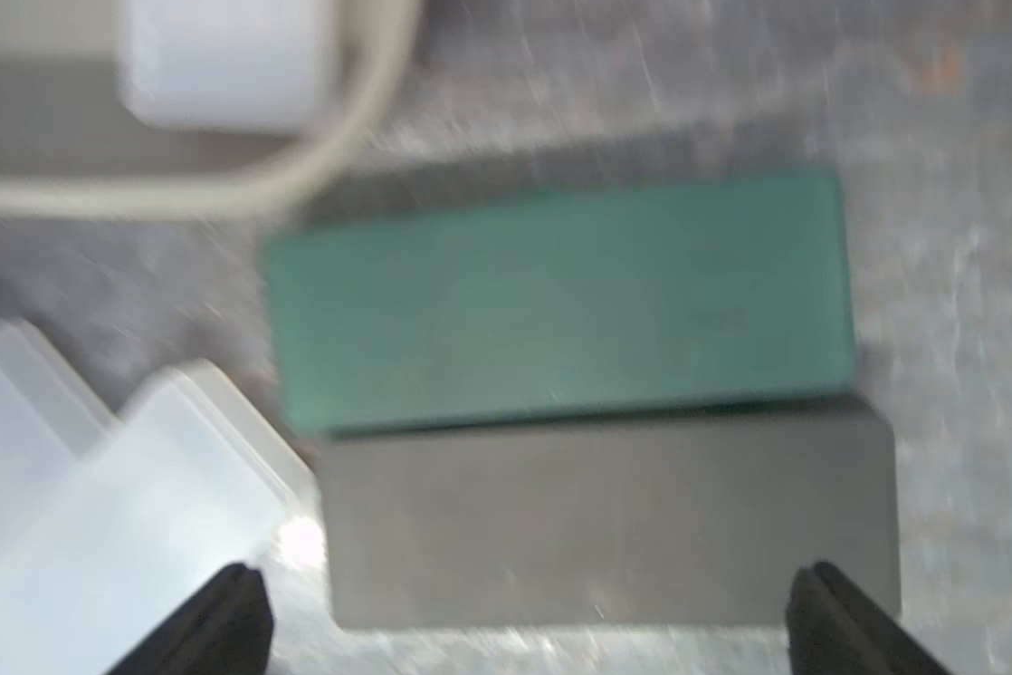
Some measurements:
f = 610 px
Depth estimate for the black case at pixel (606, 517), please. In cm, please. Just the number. 20.0
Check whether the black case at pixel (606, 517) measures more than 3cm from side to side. Yep.
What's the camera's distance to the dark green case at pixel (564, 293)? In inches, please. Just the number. 7.7
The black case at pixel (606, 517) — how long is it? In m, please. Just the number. 0.187
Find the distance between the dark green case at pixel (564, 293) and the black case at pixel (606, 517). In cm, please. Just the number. 7.0
